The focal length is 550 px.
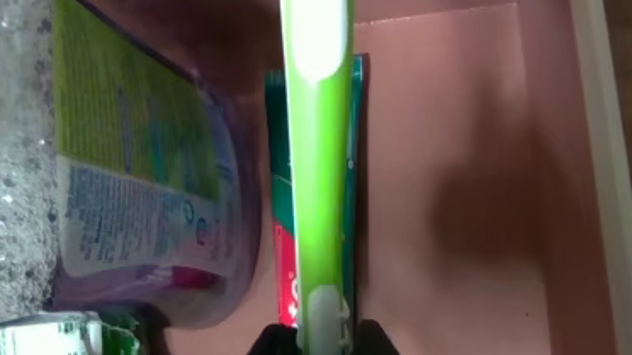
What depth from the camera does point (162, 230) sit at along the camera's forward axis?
0.406 ft

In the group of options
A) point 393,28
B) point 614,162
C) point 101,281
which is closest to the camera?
point 614,162

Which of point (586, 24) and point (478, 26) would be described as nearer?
point (586, 24)

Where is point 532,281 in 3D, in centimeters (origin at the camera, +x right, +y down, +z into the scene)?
(6.0, 2.9, 15.4)

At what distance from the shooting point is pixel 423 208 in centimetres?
16.8

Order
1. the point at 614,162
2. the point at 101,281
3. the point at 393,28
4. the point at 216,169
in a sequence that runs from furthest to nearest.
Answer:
the point at 393,28 → the point at 216,169 → the point at 101,281 → the point at 614,162

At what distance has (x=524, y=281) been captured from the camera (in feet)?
0.510

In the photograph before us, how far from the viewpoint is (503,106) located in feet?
0.544

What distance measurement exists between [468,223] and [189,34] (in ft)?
0.369

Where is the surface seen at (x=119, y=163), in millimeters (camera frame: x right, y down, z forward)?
(-40, -3, 111)

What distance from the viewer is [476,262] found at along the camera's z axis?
0.161m

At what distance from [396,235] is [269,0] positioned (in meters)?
0.082

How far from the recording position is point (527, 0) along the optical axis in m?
0.144

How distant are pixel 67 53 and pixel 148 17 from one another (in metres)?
0.080

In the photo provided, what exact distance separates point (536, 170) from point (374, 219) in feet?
0.162

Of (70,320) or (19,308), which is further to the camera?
(70,320)

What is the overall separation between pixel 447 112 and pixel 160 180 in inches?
3.57

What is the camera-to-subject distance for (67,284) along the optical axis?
0.318ft

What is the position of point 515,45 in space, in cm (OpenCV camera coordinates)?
(6.1, -4.1, 16.8)

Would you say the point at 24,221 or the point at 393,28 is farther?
the point at 393,28

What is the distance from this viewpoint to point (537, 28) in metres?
0.129

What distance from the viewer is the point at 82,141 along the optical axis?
10.1cm
